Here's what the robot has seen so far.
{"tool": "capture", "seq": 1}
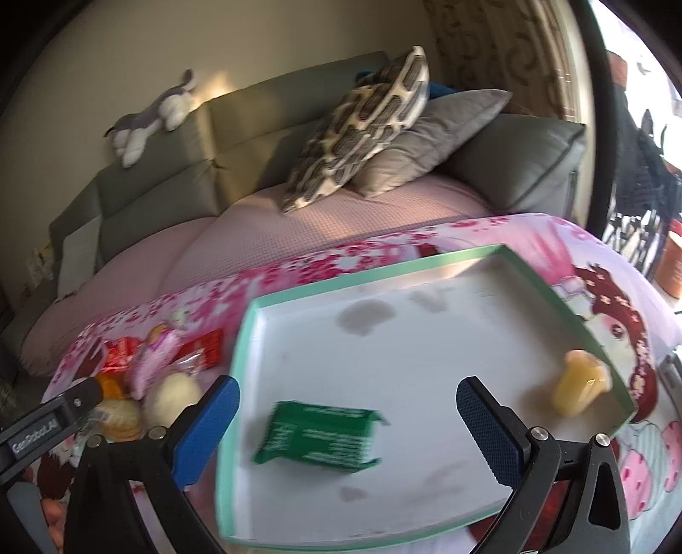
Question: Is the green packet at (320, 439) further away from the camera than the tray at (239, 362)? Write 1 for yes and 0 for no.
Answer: 0

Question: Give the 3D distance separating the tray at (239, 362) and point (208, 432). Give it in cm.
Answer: Approximately 14.4 centimetres

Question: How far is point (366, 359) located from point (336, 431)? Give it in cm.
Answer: Approximately 8.1 centimetres

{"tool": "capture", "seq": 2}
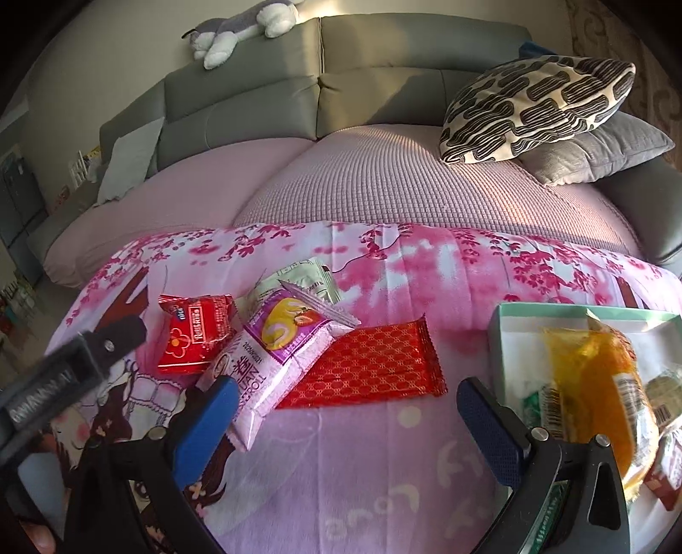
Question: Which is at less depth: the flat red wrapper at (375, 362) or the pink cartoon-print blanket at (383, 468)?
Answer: The pink cartoon-print blanket

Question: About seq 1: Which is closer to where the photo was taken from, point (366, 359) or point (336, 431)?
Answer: Point (336, 431)

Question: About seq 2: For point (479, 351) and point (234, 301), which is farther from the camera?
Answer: Point (234, 301)

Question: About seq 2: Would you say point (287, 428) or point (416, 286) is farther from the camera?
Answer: Point (416, 286)

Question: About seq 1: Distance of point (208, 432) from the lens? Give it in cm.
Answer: Approximately 7.4 centimetres

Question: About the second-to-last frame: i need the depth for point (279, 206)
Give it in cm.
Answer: Approximately 55.0 centimetres

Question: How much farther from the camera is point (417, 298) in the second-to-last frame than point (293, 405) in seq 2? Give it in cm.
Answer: 10.9 centimetres

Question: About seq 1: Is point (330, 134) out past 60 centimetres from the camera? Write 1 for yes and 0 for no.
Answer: 0

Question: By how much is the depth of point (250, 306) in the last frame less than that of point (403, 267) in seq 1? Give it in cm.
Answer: 5.7 centimetres

